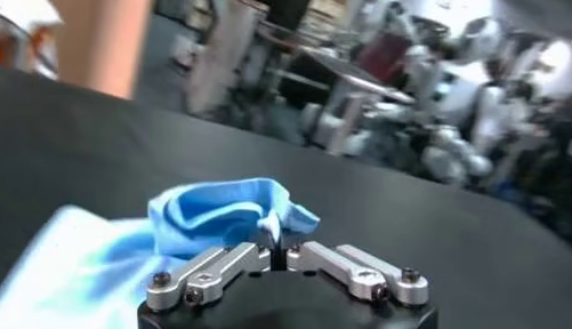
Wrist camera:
line length the surface at (58, 173) to the surface at (112, 30) ... 1.42m
camera depth of the surface at (112, 30) ... 1.55m
the surface at (58, 173) depth value ... 0.37m
3D distance between the surface at (187, 78) and the surface at (270, 0) ... 1.39m
